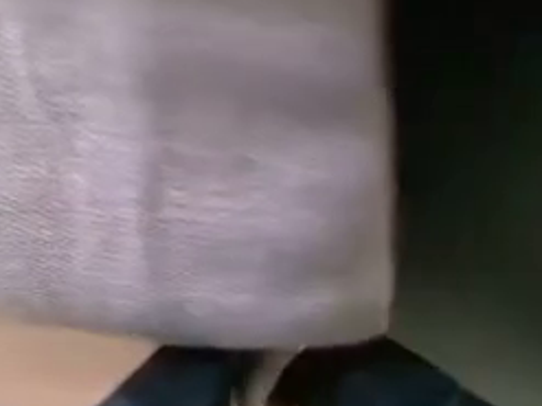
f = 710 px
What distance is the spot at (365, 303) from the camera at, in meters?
0.085 meters or so.

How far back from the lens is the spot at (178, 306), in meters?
About 0.083 meters.

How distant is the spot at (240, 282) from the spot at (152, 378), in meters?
~0.015 meters

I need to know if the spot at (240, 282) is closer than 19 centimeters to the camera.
yes

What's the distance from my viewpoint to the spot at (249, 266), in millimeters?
The depth is 83 millimeters.

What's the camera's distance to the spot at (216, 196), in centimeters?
8.1 centimeters from the camera.

